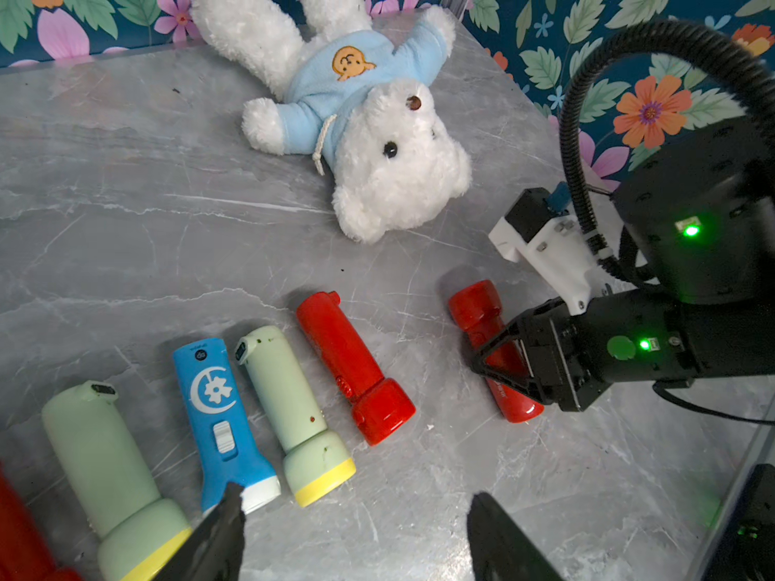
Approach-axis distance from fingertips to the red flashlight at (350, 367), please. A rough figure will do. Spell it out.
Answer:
sixteen centimetres
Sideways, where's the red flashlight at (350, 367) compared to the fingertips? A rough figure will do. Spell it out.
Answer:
left one centimetre
